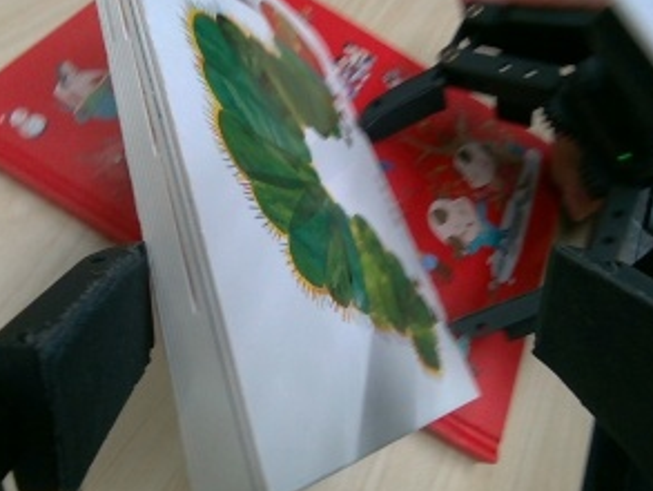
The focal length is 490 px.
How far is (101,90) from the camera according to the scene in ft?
0.648

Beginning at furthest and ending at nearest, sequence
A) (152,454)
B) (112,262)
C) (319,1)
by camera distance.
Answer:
(319,1), (152,454), (112,262)

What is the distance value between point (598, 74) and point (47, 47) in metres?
0.222

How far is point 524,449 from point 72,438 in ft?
0.616

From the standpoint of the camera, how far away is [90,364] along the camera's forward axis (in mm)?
72

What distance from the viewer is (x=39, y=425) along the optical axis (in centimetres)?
6.3

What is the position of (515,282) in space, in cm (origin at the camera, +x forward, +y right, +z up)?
(22.4, 8.6, -1.7)

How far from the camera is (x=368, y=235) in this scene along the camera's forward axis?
0.173 meters

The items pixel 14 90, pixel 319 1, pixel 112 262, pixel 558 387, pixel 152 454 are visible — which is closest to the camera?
pixel 112 262

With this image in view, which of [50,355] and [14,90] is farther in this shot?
[14,90]

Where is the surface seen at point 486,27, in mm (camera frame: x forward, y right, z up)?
(210, 69, 94)

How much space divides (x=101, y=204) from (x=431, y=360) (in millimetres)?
133

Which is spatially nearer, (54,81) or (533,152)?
(54,81)

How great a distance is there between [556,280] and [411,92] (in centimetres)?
14.0

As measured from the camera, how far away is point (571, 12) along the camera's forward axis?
198 mm

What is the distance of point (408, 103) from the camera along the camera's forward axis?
0.706 feet

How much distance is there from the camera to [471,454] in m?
0.187

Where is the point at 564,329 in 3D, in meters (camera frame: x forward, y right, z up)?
(0.093, 0.045, -0.016)

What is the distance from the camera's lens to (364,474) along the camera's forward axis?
178 millimetres

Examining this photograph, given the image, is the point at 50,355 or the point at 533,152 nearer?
the point at 50,355

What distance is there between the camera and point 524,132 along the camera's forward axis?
27.0cm

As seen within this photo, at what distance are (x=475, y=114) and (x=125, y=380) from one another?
0.764ft

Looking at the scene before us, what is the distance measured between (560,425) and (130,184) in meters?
0.205
